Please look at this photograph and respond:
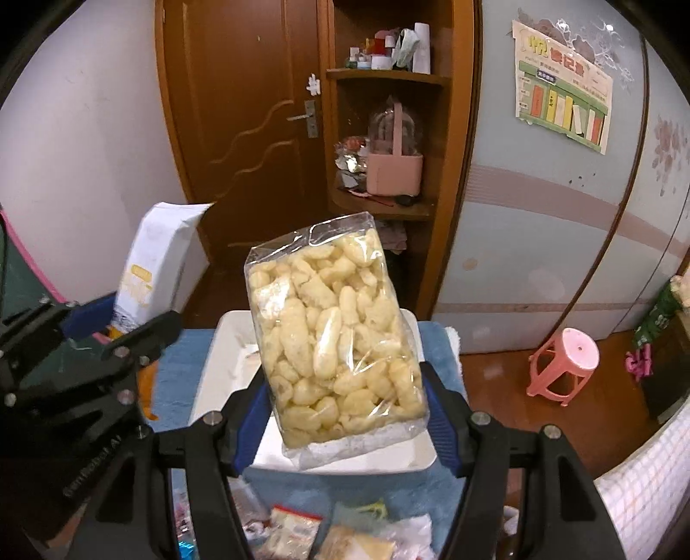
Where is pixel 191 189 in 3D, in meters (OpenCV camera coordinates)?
(-0.885, -0.619, 1.239)

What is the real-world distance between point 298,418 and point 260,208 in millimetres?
1437

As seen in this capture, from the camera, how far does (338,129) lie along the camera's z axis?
1.02 m

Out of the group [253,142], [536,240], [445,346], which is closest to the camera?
[445,346]

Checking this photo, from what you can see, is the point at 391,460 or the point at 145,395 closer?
the point at 145,395

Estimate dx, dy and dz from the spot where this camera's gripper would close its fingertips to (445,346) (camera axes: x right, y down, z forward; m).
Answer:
(0.180, 0.053, 0.318)

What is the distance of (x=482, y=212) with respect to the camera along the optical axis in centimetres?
65.2

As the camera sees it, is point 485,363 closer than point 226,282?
Yes

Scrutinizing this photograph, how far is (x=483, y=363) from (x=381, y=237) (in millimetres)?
785

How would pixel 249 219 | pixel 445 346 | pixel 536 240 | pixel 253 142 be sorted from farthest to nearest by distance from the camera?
pixel 249 219
pixel 253 142
pixel 536 240
pixel 445 346

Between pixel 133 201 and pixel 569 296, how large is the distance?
2.01 m

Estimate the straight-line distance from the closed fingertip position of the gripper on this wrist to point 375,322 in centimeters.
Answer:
3.8

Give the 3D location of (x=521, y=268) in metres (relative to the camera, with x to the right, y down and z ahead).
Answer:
(0.622, -0.100, 0.784)

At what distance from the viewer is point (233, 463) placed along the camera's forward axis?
0.201 feet

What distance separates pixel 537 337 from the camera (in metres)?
1.08

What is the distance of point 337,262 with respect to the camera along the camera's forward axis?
0.11m

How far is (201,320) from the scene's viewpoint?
1.35 meters

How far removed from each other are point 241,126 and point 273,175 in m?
0.31

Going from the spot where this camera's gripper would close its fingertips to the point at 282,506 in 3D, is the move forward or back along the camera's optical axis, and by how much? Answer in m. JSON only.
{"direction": "forward", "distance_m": 0.123}

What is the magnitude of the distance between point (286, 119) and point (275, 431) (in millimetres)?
1225

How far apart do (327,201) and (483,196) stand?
2.873 feet

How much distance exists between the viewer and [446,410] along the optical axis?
0.08 m

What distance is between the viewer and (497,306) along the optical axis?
0.93m

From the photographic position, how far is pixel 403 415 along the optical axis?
93 millimetres

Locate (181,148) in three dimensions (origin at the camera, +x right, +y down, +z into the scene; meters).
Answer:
(-0.890, -0.803, 1.057)

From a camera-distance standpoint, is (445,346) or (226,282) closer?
(445,346)

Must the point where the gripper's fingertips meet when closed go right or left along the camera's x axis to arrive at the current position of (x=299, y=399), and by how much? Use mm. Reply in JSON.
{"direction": "left", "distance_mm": 19}
